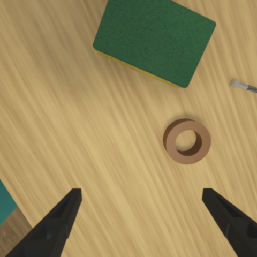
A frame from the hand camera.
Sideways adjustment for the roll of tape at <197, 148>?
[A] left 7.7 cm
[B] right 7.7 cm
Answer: B
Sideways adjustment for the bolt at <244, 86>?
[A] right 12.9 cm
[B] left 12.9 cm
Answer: A
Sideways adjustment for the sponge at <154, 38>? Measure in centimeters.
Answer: right 1.8 cm
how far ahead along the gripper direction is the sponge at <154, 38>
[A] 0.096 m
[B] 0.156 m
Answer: A
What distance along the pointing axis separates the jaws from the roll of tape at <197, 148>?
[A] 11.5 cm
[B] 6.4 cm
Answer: A
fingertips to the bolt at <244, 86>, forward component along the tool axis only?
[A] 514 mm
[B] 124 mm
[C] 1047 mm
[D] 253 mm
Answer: B
